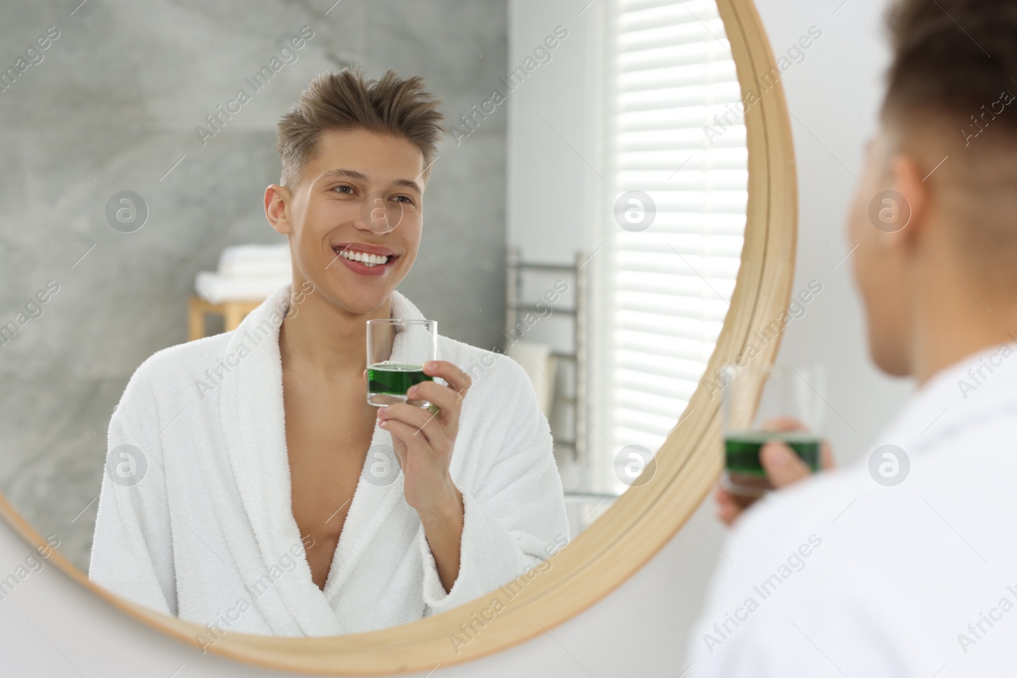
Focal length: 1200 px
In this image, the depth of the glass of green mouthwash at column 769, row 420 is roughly 0.885 m.
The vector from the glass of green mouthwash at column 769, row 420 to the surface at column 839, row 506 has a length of 0.171 m.
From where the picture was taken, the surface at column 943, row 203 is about 0.768 m away.
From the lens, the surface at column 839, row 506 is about 0.718 m away.
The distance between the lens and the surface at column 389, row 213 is 1.255 m.
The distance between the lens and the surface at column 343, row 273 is 1.280 m.
